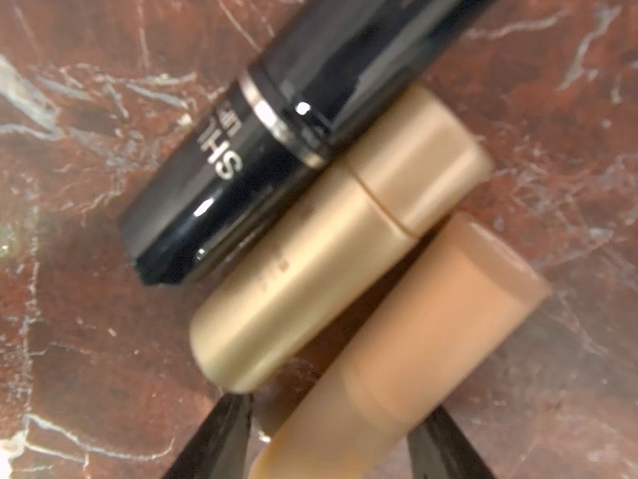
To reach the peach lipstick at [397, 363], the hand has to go right.
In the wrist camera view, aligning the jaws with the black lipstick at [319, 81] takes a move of 0.1 inches to the left and 3.1 inches up.
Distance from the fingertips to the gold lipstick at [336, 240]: 2.2 inches.
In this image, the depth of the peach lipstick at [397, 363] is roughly 2.8 inches.
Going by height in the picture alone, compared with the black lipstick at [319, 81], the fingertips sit lower.
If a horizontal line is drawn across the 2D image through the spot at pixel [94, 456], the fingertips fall above it.
